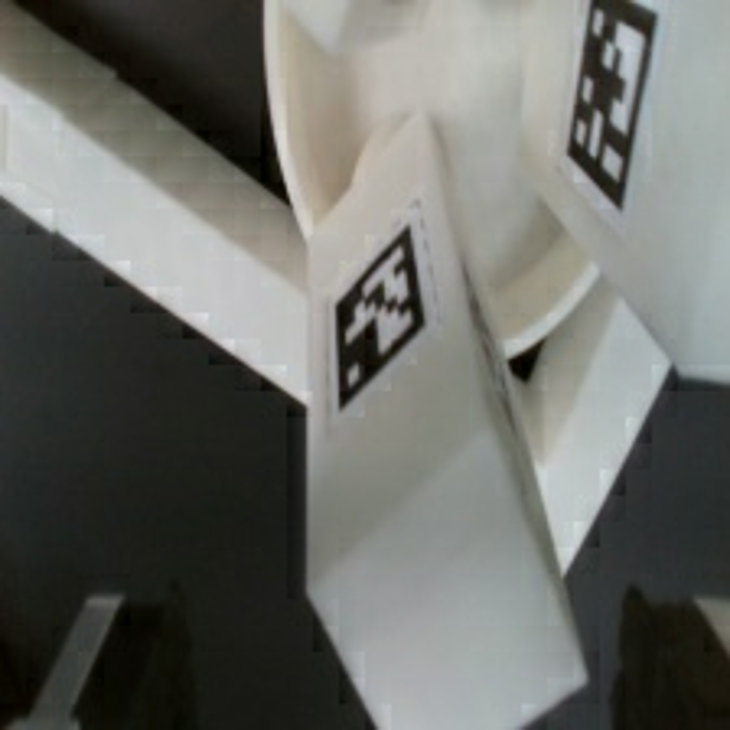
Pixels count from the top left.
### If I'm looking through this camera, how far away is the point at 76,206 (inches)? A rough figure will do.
About 6in.

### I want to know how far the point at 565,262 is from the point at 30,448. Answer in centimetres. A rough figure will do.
About 21cm.

